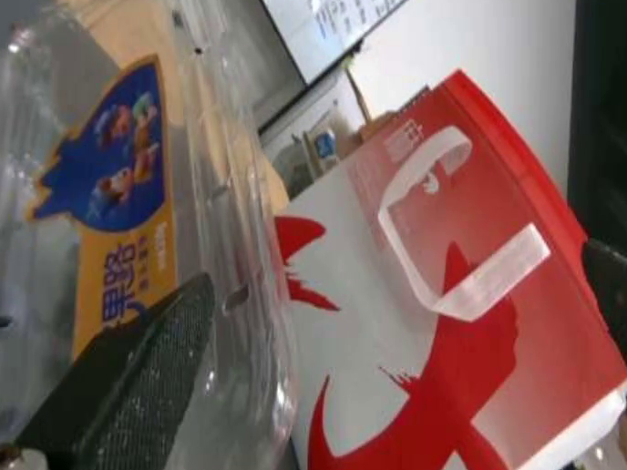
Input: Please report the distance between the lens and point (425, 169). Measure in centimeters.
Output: 39.8 cm
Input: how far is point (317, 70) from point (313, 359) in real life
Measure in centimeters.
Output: 288.3 cm
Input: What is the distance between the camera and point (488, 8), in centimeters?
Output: 335.3 cm
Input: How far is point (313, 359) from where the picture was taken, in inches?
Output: 15.9 in
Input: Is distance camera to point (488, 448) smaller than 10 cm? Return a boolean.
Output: false
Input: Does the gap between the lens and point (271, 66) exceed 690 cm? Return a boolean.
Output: false
